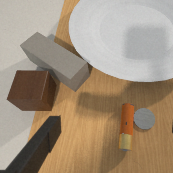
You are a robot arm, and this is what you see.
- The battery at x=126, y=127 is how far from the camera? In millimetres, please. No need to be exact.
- It's 179 mm away.
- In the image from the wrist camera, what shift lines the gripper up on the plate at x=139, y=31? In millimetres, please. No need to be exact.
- Translate 43 mm right and 85 mm up.
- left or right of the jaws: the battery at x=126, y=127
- That's right.
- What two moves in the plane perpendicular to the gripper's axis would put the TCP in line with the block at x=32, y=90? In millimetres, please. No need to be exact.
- Shift 87 mm left and 15 mm up.
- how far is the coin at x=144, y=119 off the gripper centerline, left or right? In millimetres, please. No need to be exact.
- Around 36 mm right.
